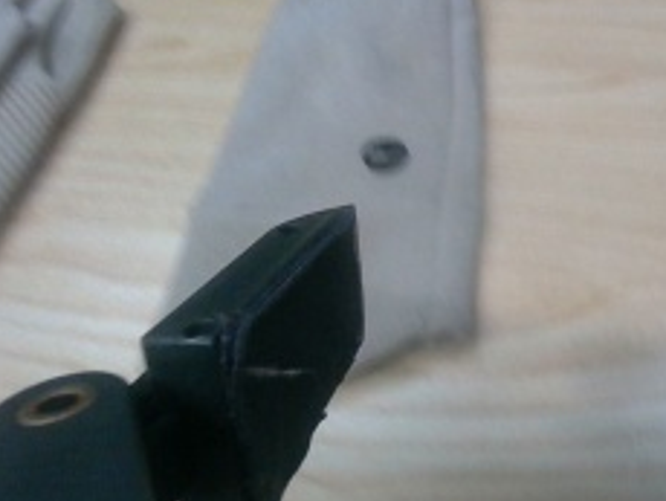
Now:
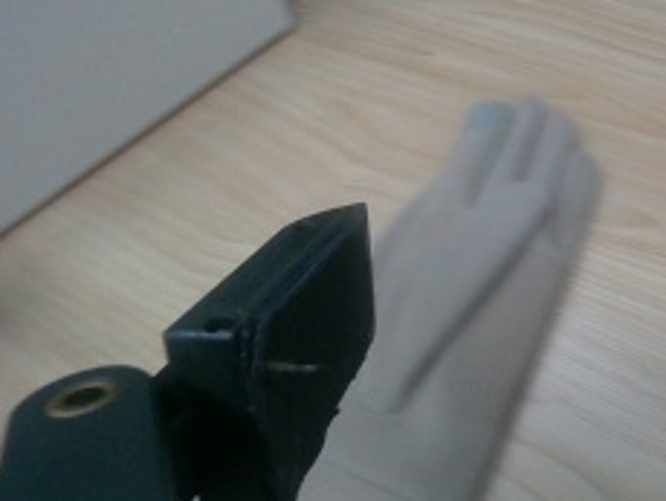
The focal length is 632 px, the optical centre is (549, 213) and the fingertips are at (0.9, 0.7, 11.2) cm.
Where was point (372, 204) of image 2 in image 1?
out of view
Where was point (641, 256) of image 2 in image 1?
[166, 73]
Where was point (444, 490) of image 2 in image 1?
out of view
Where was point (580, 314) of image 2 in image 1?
[93, 132]
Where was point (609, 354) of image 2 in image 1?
[123, 158]
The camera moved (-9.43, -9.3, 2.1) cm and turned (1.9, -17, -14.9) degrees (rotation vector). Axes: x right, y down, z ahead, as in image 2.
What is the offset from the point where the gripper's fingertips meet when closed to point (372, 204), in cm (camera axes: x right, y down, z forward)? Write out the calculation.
Same point in image 1: out of view, so can't triangulate
Depth ≈ 29.3 cm
Right of the camera = (x − centre x) × depth / focal length = (372 − 549) × 29.3 / 632 = -8.2 cm
Down from the camera = (y − centre y) × depth / focal length = (204 − 213) × 29.3 / 632 = -0.4 cm
From the fingertips = (right, down, depth) − fingertips = (-8.2, -0.4, 29.3) − (0.9, 0.7, 11.2) = (-9.1, -1.1, 18.1) cm
Is that point where the fingertips would close? no
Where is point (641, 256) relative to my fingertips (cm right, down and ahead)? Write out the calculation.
Same point in image 1: (166, 73)
Lens distortion: small
Without the rotation = (166, 73) rotated by (-1.9, 17, 14.9) degrees = (428, 49)
Disparity in x = 428 − 641 = -213 px
Pixels from centre = 428 − 549 = -121 px
Depth = (focal length × move right − pixels from centre × move ahead) / disparity = (632 × (-9.43) − (-121) × 2.1) / (-213) = (-5959.76 − (-254.1)) / (-213) = -5705.66 / (-213) = 26.8 cm
Right of the camera = (x − centre x) × depth / focal length = (641 − 549) × 26.8 / 632 = 3.9 cm
Down from the camera = (y − centre y) × depth / focal length = (256 − 213) × 26.8 / 632 = 1.8 cm
From the fingertips = (right, down, depth) − fingertips = (3.9, 1.8, 26.8) − (0.9, 0.7, 11.2) = (3.0, 1.1, 15.6) cm
Is that point where the fingertips would close? no
